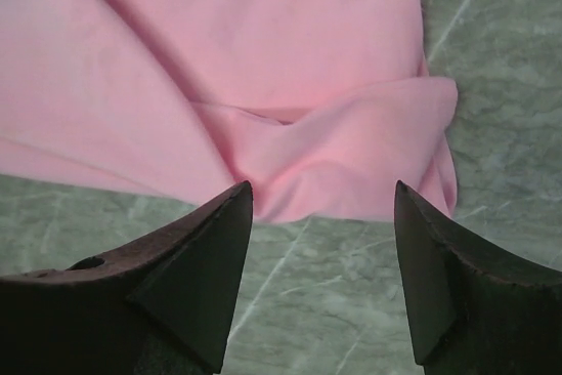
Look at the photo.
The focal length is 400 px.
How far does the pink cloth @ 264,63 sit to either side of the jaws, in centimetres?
4.1 left

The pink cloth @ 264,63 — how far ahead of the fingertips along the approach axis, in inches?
4.8

